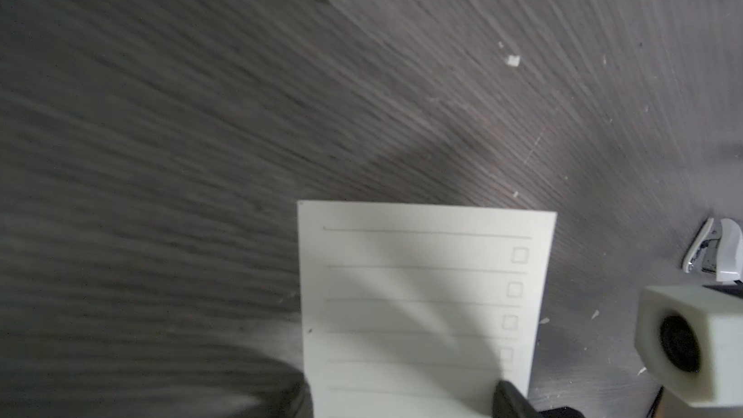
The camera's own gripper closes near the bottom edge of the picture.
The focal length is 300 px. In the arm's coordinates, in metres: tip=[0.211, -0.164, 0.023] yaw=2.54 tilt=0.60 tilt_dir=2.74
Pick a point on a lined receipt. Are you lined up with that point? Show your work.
Lined receipt: pixel (419, 305)
Spot straight below the gripper: (397, 399)
Error right in the image ~ 0.009 m
Error up in the image ~ 0.029 m
Image right, in the arm's axes = (cos(yaw), sin(yaw)) = (cos(2.54), sin(2.54)) = (-0.824, 0.566)
Image up, in the arm's axes = (-sin(yaw), cos(yaw)) = (-0.566, -0.824)
Move = error right * image right + error up * image up = 0.009 * (-0.824, 0.566) + 0.029 * (-0.566, -0.824) = (-0.024, -0.019) m
New position = tip + move = (0.211, -0.164) + (-0.024, -0.019) = (0.187, -0.183) m
Length of the move = sqrt((-0.024)**2 + (-0.019)**2) = 0.031 m
Lined up (within 0.02 m)? 0.031 >= 0.02, so no
